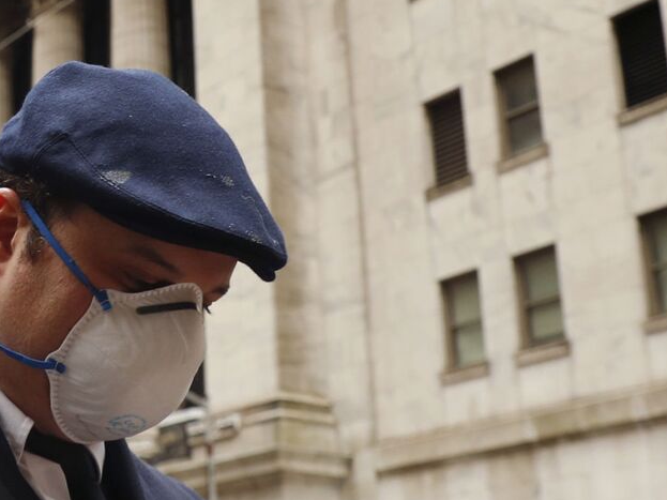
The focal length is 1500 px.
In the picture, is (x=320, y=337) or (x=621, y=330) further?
(x=320, y=337)

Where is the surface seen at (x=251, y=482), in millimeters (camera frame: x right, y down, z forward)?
(-1485, 4161, 27121)

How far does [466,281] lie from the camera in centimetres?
2668

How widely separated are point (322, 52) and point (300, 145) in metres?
1.90

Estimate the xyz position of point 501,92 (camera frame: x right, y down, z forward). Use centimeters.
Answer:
(282, -270, 2660)

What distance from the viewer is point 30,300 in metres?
2.49

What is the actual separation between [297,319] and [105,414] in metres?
25.8

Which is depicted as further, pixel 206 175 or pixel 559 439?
pixel 559 439

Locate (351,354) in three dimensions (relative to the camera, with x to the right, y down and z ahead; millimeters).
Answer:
(300, 1923, 28064)

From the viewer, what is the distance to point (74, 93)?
2438 millimetres

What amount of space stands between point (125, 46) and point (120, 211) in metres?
31.3

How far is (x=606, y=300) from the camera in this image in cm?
2417

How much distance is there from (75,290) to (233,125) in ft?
87.5

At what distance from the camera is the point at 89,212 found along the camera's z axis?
2415mm

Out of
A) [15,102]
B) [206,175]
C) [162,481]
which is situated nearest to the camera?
[206,175]

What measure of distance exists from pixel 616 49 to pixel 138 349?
23.1m

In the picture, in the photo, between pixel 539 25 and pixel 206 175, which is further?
pixel 539 25

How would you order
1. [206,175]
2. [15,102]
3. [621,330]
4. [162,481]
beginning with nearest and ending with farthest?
[206,175] → [162,481] → [621,330] → [15,102]

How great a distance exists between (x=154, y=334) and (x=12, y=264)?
0.27 m

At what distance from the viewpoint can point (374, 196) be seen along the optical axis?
28.3 metres

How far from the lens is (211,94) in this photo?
30066 mm

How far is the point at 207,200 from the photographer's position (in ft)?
7.70

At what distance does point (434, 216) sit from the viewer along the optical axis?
27.0 m
